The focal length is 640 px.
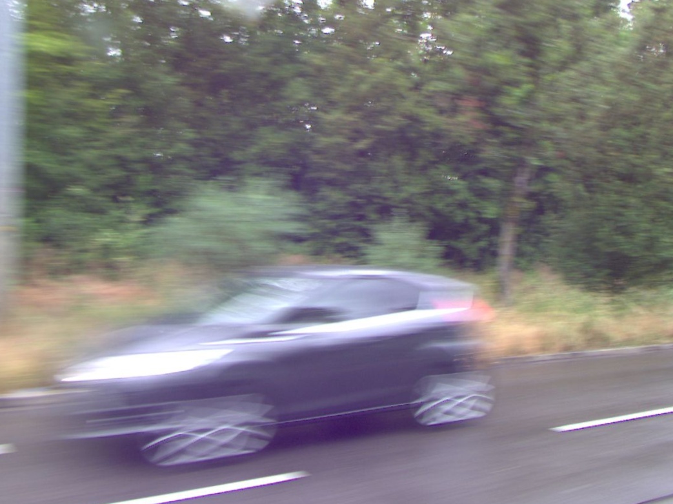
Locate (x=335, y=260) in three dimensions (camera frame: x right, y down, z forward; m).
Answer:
(-0.04, 0.24, 18.39)

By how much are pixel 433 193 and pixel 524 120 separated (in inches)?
304

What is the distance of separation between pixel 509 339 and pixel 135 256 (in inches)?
417

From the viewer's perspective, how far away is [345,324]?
531cm

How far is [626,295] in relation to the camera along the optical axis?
1390 cm

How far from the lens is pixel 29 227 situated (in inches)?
547

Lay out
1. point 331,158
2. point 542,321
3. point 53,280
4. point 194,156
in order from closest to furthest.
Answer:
point 542,321, point 53,280, point 331,158, point 194,156

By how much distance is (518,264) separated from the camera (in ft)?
76.9

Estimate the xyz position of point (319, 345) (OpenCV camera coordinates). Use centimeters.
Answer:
(-15, 72, 507)

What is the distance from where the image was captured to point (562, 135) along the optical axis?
44.7 ft

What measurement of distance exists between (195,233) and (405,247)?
3.54 metres

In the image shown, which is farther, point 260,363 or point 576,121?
point 576,121

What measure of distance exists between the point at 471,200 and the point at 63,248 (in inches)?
493

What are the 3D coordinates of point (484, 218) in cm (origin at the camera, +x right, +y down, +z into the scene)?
(514, -114, 2281)

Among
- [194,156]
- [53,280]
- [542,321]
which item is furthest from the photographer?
[194,156]

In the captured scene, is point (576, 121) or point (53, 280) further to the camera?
point (576, 121)

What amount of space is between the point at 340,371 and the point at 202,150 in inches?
590

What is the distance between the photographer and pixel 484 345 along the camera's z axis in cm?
614

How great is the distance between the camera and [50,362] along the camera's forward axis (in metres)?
6.79

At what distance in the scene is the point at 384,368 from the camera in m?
5.46

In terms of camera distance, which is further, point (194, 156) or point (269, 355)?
point (194, 156)

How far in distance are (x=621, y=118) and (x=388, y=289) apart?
9.64 meters

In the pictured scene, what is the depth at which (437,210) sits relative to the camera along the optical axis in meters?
20.7
